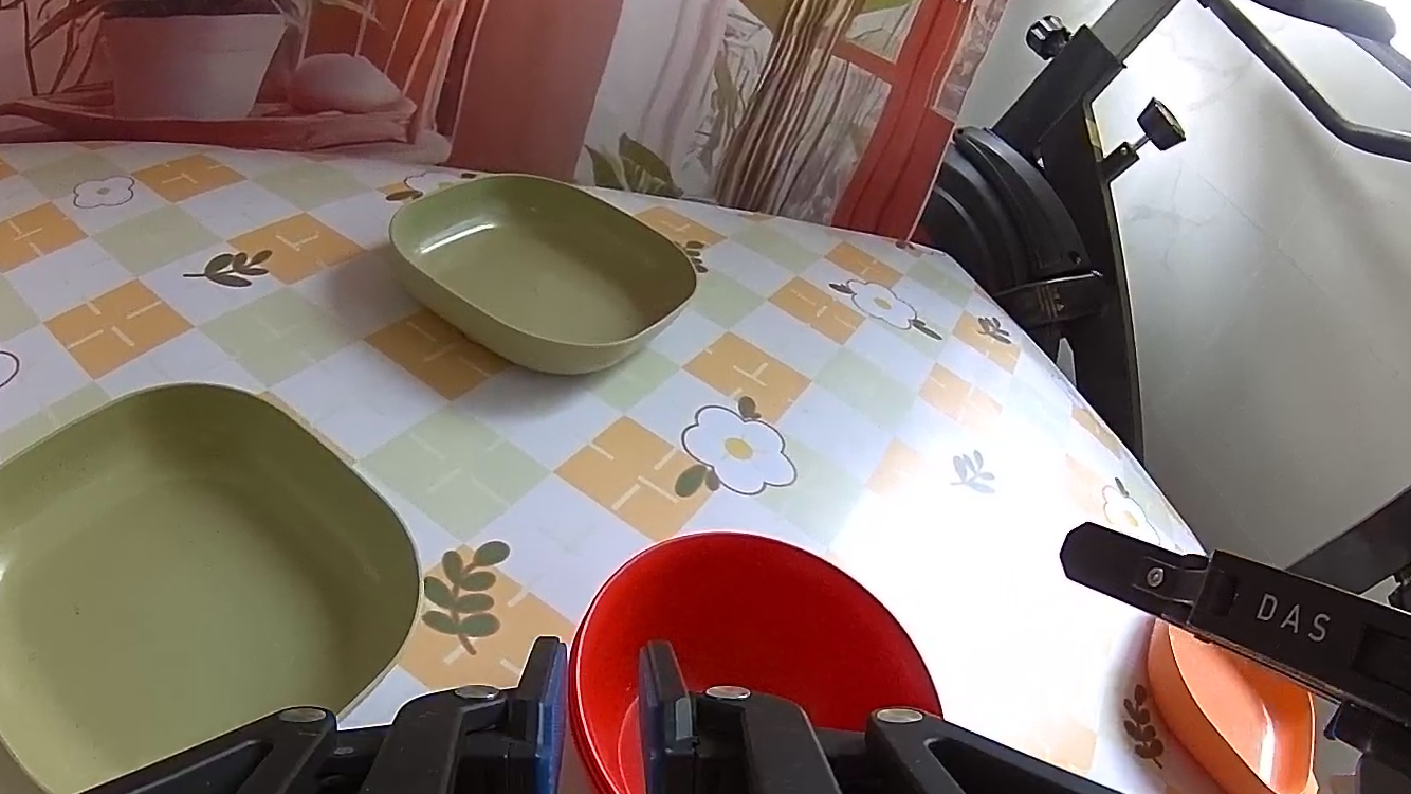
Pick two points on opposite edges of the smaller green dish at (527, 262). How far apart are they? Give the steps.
Actual size ≈ 14.3 cm
Edge pixels: (418, 199), (652, 336)
Apparent size = √((652 − 418)² + (336 − 199)²) = 271 px
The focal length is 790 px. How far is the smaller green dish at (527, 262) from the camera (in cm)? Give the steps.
Distance from the camera = focal length × actual size / apparent size = 790 × 14.3 / 271 = 41.7 cm
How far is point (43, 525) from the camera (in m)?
0.223
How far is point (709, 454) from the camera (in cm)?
36.2
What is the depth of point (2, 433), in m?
0.253
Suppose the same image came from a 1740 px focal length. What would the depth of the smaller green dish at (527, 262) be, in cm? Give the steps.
Distance from the camera = focal length × actual size / apparent size = 1740 × 14.3 / 271 = 91.8 cm
